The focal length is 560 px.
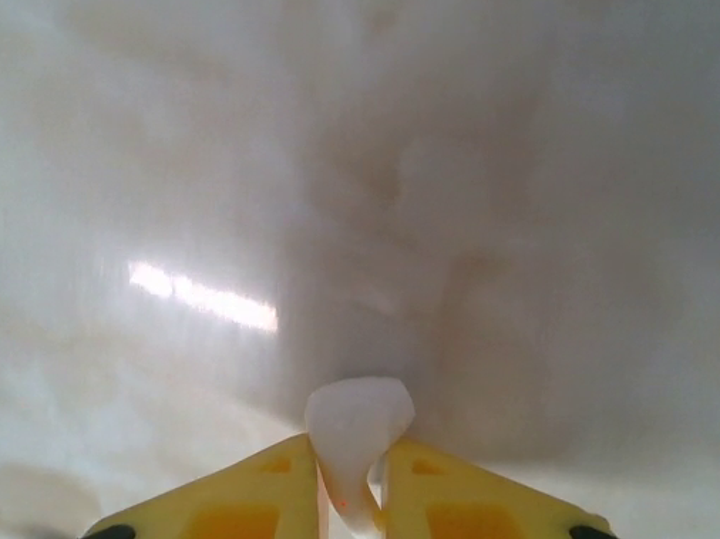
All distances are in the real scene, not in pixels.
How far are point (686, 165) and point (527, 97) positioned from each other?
0.84 inches

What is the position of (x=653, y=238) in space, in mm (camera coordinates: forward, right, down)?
(73, 38, -4)

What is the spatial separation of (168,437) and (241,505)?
0.04 m

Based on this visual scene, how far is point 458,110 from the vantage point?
7.0 cm

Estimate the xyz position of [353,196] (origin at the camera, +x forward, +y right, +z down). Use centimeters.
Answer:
(7.7, -0.1, -1.0)

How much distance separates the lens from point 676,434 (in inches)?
3.39

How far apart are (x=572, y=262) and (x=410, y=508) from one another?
0.126 feet

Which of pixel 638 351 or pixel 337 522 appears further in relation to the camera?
pixel 337 522

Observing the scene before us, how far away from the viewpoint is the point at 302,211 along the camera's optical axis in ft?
0.26

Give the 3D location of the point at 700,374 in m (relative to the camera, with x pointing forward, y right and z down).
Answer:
(0.081, 0.049, 0.015)

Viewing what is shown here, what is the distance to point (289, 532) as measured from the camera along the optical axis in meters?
0.06

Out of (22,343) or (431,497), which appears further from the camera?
(22,343)

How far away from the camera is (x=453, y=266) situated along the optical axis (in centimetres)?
8.0

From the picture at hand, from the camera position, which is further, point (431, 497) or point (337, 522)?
point (337, 522)

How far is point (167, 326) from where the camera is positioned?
0.305 ft

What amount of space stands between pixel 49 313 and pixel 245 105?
0.176ft

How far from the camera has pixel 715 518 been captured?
9.2 centimetres

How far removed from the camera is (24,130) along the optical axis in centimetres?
8.1

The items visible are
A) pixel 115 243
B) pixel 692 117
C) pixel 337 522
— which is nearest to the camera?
pixel 692 117

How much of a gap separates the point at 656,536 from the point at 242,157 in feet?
0.30

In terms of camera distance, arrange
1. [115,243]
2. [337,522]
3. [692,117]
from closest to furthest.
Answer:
[692,117]
[115,243]
[337,522]

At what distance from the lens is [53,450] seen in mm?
112

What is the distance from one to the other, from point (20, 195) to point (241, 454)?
0.06 metres
